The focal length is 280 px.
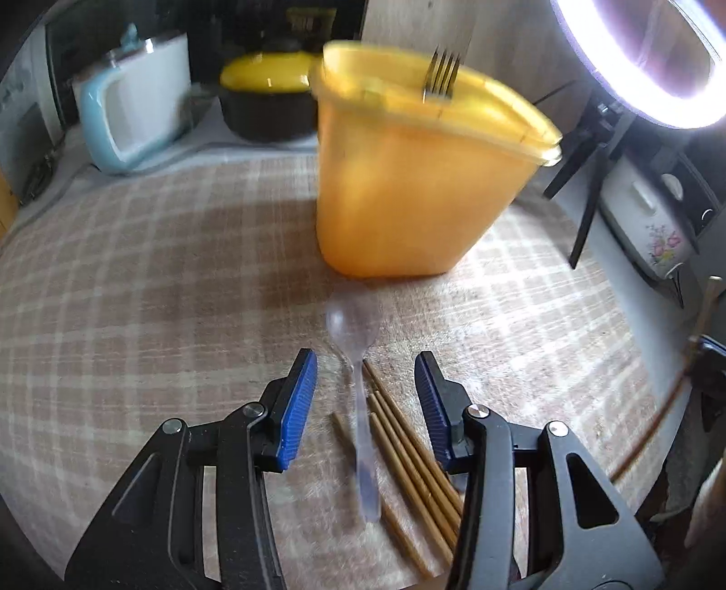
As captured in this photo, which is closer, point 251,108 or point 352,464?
point 352,464

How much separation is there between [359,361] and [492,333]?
11.1 centimetres

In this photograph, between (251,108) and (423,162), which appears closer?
(423,162)

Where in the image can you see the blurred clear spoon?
[356, 363]

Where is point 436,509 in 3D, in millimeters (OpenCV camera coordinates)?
(44, 137, 128)

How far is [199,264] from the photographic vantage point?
0.19m

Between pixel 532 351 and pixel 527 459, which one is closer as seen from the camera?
pixel 527 459

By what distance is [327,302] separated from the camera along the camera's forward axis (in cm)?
19.4

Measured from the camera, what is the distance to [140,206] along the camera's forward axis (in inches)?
8.07

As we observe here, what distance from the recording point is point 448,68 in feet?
0.50

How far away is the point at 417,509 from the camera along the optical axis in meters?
0.13

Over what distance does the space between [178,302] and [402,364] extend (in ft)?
0.54

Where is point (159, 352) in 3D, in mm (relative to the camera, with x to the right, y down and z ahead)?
(-139, 44, 148)

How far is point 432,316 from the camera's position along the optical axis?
0.672ft

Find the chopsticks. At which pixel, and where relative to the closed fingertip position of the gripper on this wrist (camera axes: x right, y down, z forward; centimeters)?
[409, 459], offset (2.7, 6.9, 1.4)

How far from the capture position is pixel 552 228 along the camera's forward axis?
1.016 feet

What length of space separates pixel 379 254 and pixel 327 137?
0.09 metres

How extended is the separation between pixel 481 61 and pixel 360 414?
51.2 cm

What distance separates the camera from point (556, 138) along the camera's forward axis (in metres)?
0.12
